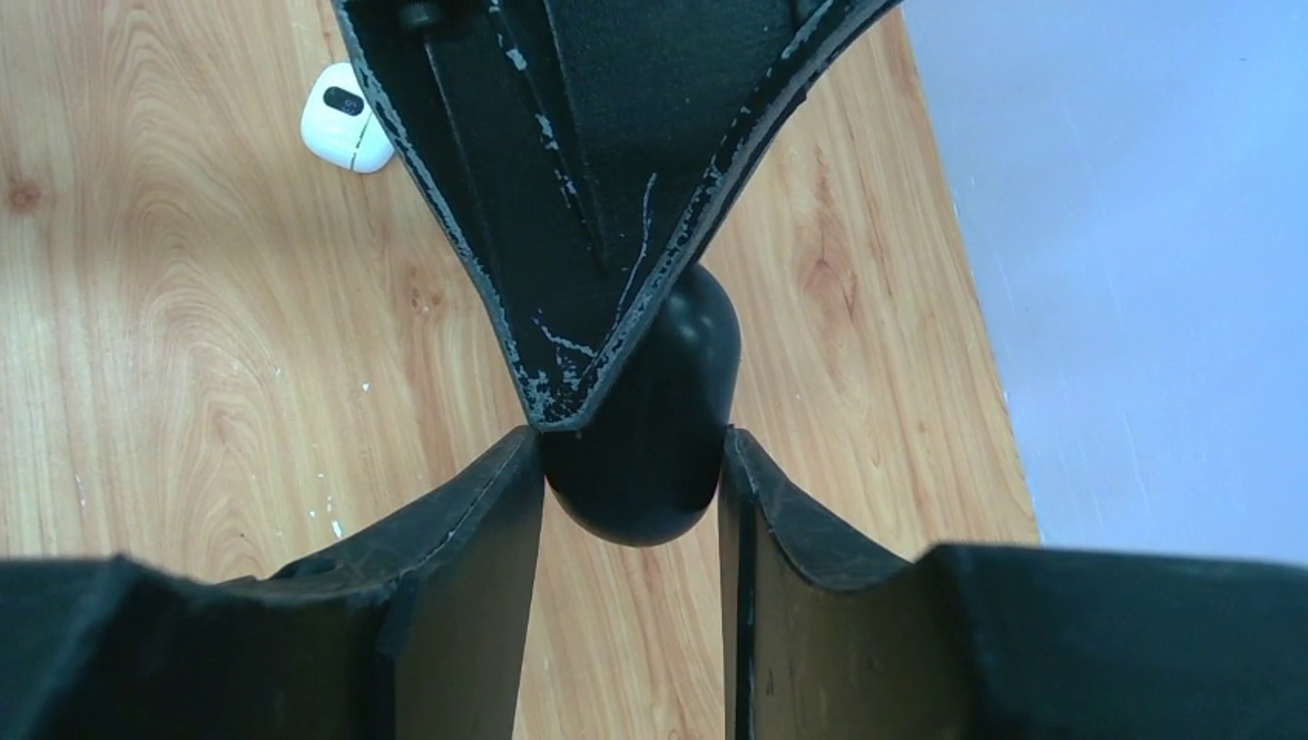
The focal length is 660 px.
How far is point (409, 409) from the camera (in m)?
0.34
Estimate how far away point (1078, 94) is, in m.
0.45
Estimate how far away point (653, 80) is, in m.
0.09
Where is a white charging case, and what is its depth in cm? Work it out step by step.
Location: (343, 134)
Edge pixels: (316, 82), (362, 171)
Apparent size = sqrt((362 - 316)^2 + (171 - 82)^2) = 100 px
Real size: about 4.7 cm
Depth = focal length * real size / apparent size = 660 * 4.7 / 100 = 31.0 cm
